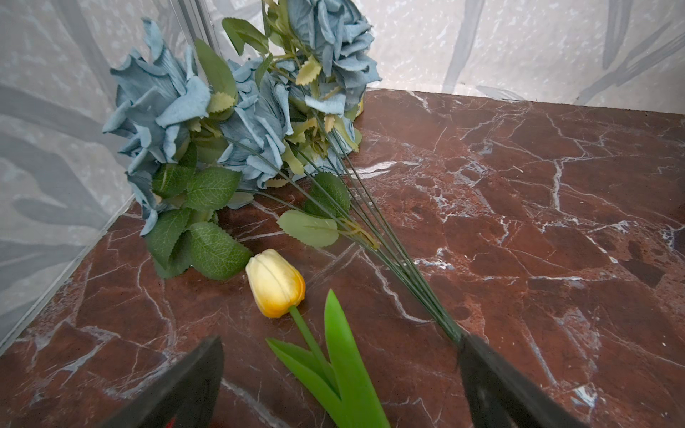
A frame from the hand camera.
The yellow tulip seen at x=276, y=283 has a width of 3.1 cm.
